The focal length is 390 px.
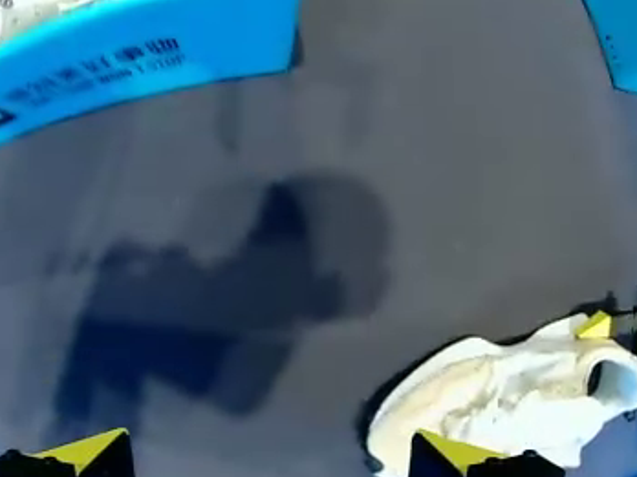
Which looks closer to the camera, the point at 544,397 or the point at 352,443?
the point at 544,397

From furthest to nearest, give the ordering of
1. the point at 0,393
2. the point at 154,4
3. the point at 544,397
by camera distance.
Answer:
1. the point at 0,393
2. the point at 544,397
3. the point at 154,4

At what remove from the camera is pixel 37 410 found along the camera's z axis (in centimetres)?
28.9

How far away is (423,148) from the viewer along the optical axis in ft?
1.07

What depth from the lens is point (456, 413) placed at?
0.27 meters

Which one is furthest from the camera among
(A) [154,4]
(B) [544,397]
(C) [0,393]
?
(C) [0,393]

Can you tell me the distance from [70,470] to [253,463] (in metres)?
0.30

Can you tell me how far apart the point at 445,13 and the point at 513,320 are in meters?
0.31

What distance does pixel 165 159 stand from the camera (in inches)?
11.84

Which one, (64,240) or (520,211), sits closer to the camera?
(64,240)

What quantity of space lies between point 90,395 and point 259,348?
17.3 cm

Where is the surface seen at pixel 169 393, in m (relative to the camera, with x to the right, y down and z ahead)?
(-0.132, 0.137, 0.306)

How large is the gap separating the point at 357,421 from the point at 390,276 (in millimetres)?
137

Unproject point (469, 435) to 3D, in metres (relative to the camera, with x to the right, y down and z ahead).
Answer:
(0.120, 0.145, 0.252)

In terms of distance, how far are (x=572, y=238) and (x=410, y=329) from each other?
209 mm

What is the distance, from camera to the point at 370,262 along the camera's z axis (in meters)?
0.32

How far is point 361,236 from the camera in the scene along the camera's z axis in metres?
0.32

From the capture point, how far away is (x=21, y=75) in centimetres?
18.6

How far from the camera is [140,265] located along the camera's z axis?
30.1 centimetres

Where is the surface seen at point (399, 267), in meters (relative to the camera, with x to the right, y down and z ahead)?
(0.070, 0.024, 0.327)

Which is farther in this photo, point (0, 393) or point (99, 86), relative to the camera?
point (0, 393)

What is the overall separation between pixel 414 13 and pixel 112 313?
39.6 centimetres

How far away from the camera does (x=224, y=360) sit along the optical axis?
31.2 centimetres
